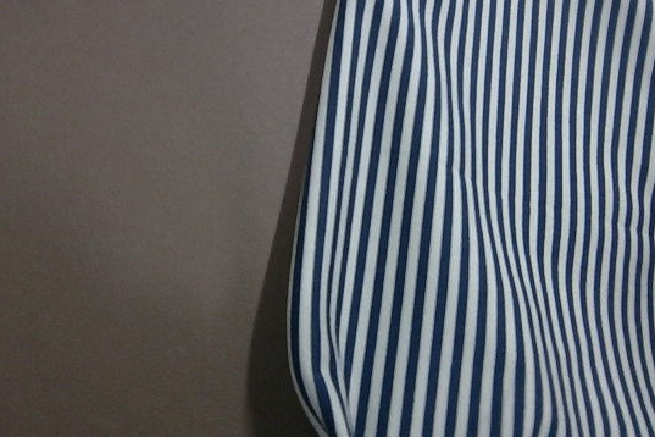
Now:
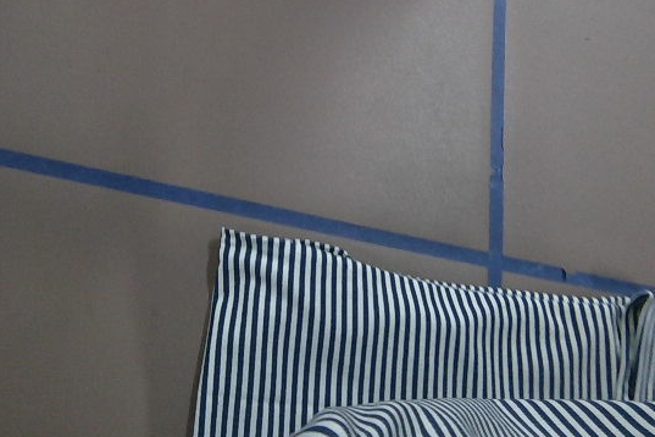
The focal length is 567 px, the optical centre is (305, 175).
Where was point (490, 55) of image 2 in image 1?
out of view
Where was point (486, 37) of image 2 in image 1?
out of view
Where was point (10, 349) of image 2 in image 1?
out of view
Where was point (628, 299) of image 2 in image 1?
out of view
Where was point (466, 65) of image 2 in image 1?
out of view
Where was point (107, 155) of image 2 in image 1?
out of view
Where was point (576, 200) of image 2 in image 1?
out of view
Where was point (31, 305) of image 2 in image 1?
out of view
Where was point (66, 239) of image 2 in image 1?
out of view
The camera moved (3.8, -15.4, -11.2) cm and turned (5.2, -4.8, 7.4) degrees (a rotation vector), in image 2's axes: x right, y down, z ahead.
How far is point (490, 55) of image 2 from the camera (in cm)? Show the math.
Same point in image 1: out of view, so can't triangulate
Depth by eye: about 41.2 cm
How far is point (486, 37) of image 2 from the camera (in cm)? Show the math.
Same point in image 1: out of view, so can't triangulate
Depth by eye: about 41.6 cm
